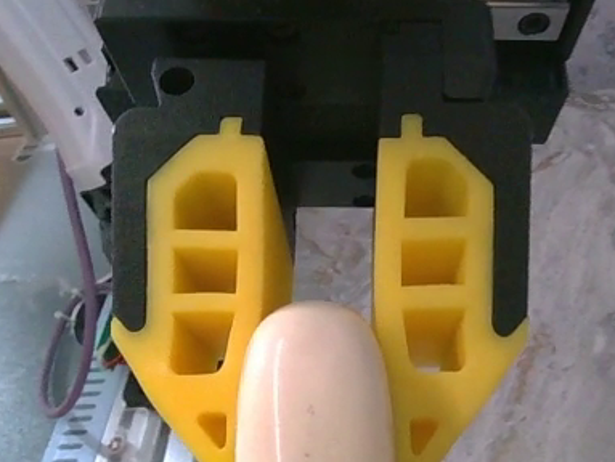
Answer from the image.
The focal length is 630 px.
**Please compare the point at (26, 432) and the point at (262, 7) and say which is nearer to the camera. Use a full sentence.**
Of the point at (26, 432) and the point at (262, 7), the lower depth value goes to the point at (262, 7).

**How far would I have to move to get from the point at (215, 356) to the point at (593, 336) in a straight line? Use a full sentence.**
Between the point at (215, 356) and the point at (593, 336), the distance is 0.38m.

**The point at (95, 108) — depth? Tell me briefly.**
The point at (95, 108) sits 0.38m from the camera.

